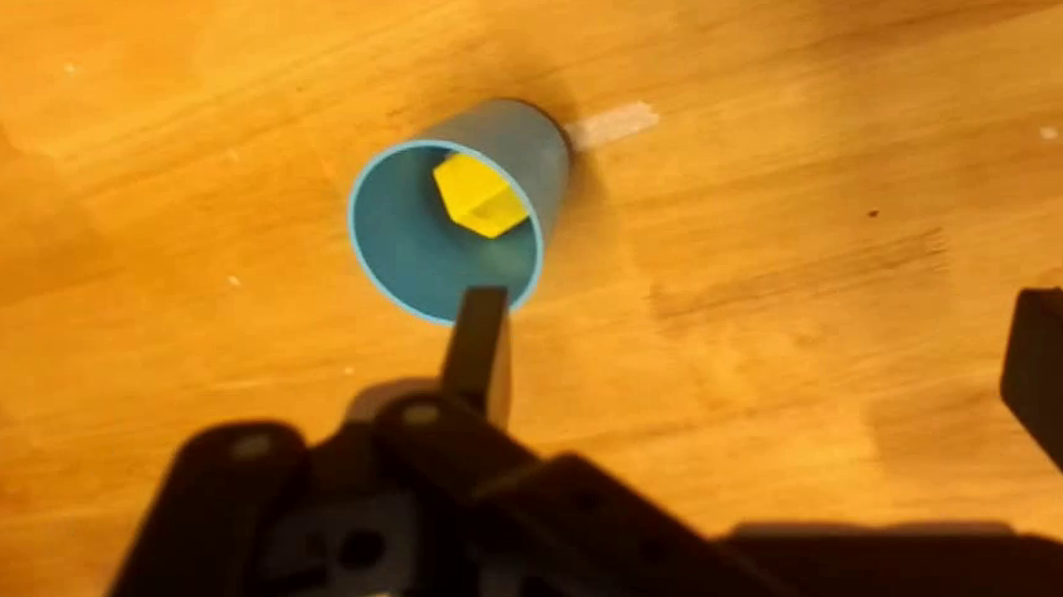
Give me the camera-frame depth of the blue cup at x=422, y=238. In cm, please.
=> 39.4 cm
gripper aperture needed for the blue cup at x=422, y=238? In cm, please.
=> 9.5 cm
